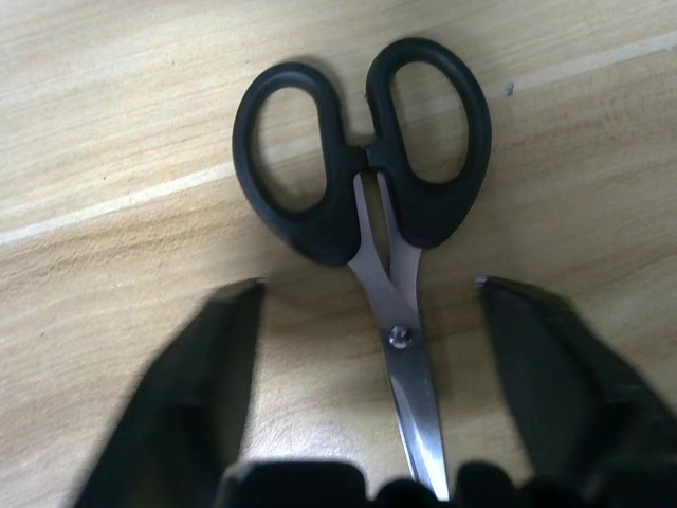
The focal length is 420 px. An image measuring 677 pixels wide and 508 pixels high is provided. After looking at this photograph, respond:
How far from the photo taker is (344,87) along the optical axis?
0.116m

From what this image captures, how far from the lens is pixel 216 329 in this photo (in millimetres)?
79

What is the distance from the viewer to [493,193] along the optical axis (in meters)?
0.112

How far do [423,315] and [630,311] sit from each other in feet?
0.179

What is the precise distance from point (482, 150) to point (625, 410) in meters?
0.068

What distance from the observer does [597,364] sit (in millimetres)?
69

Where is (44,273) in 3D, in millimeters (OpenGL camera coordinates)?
(-83, -5, -117)

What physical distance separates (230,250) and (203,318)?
0.114 ft

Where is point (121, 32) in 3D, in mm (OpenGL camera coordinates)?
(-63, 66, -122)

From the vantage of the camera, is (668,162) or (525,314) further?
(668,162)

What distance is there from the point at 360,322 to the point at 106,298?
0.232 ft

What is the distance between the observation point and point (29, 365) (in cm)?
11.6

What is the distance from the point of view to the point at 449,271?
0.363 feet

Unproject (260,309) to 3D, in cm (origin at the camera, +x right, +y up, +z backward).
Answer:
(-1.9, -1.4, -10.7)

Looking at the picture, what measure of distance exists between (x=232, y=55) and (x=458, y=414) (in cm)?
11.7

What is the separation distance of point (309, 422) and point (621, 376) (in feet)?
0.239

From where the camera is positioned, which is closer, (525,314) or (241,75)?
(525,314)

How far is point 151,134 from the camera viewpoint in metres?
0.119

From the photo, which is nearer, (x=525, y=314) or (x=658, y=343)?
(x=525, y=314)

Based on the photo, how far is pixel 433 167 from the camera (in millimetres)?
113

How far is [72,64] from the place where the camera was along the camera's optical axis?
0.401 ft
